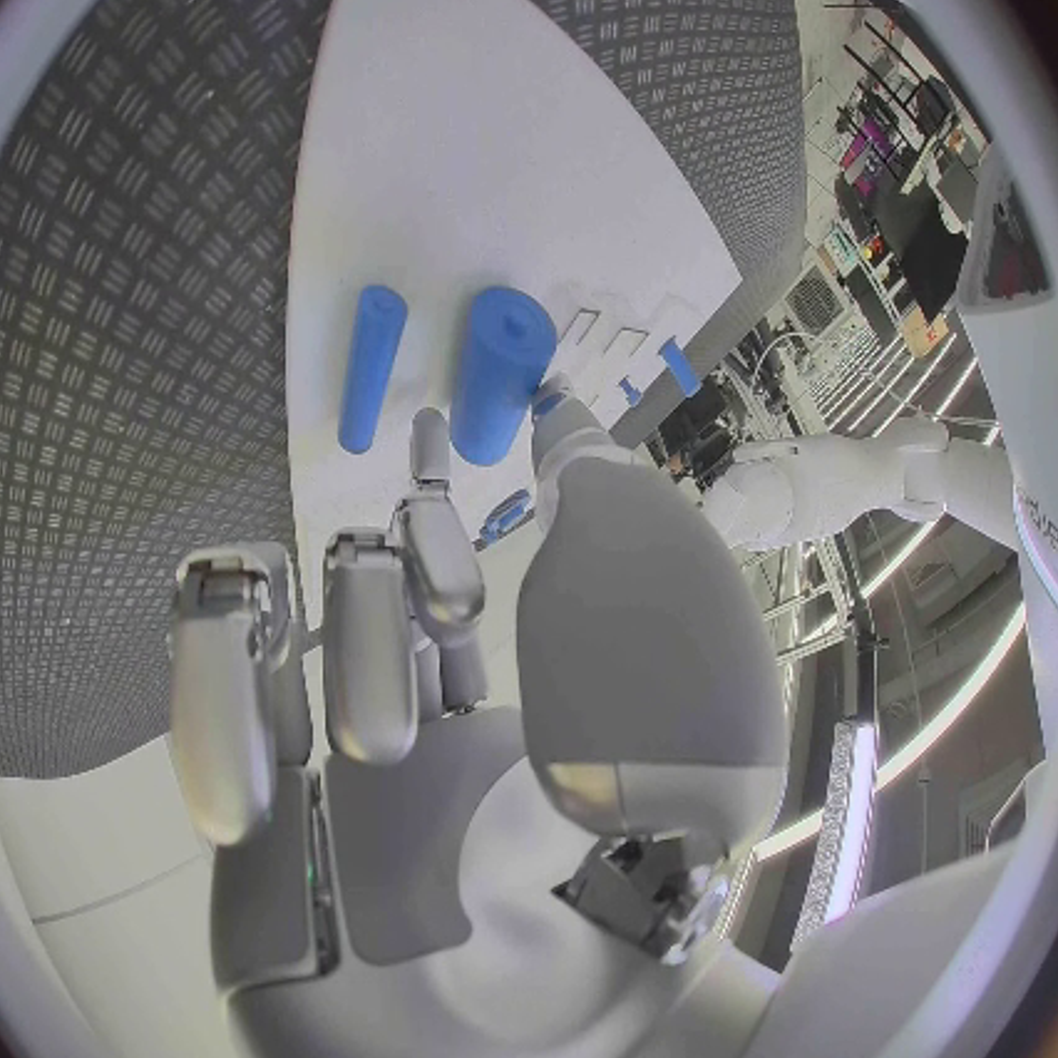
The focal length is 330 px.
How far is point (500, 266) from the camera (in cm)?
10.8
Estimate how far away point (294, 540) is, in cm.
18.0
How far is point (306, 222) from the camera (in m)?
0.06
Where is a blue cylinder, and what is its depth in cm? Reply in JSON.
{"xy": [381, 316], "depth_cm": 8.8}
